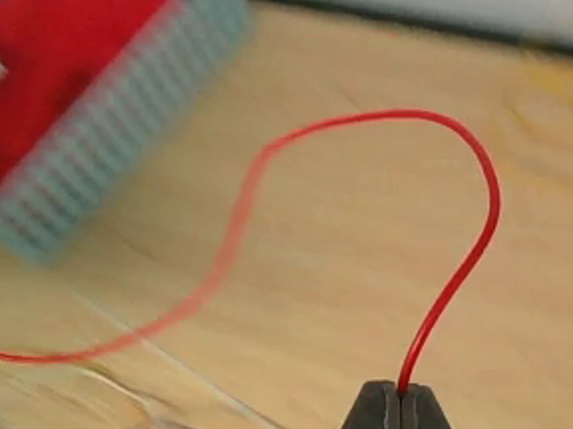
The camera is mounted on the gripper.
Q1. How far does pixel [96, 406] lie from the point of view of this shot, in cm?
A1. Approx. 56.0 centimeters.

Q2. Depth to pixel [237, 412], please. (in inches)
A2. Approx. 20.9 inches.

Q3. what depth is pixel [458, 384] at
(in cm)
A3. Approx. 50.1 centimeters.

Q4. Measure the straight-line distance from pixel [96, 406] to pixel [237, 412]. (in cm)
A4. Approx. 10.2 centimeters.

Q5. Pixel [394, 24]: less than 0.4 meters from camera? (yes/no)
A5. No.

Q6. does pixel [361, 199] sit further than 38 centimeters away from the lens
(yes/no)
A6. Yes.

